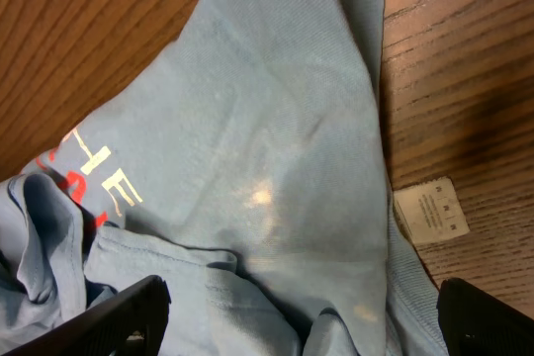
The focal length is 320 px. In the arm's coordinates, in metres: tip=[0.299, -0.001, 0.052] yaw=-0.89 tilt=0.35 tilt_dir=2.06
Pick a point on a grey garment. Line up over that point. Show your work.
Grey garment: at (224, 159)
Where the gripper would land: (345, 214)
Offset right in the picture: about -0.062 m
Offset up in the picture: about 0.018 m
Picture right, in the arm's axes = (cos(yaw), sin(yaw)) = (cos(-0.89), sin(-0.89)) = (0.629, -0.777)
Picture up, in the arm's axes = (-sin(yaw), cos(yaw)) = (0.777, 0.629)
Move = offset right * picture right + offset up * picture up = -0.062 * (0.629, -0.777) + 0.018 * (0.777, 0.629) = (-0.025, 0.059) m
Target = tip + move = (0.299, -0.001) + (-0.025, 0.059) = (0.274, 0.058) m
Length of the move = sqrt((-0.025)^2 + 0.059^2) = 0.064 m
Lined up before the move (within 0.02 m)? 0.064 >= 0.02, so no
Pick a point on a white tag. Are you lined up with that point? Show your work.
White tag: at (431, 217)
Where the gripper would land: (345, 214)
Offset right in the picture: about 0.036 m
Offset up in the picture: about 0.002 m
Picture right, in the arm's axes = (cos(yaw), sin(yaw)) = (cos(-0.89), sin(-0.89)) = (0.629, -0.777)
Picture up, in the arm's axes = (-sin(yaw), cos(yaw)) = (0.777, 0.629)
Move = offset right * picture right + offset up * picture up = 0.036 * (0.629, -0.777) + 0.002 * (0.777, 0.629) = (0.024, -0.027) m
Target = tip + move = (0.299, -0.001) + (0.024, -0.027) = (0.323, -0.028) m
Length of the move = sqrt(0.024^2 + (-0.027)^2) = 0.036 m
Lined up (within 0.02 m)? 0.036 >= 0.02, so no
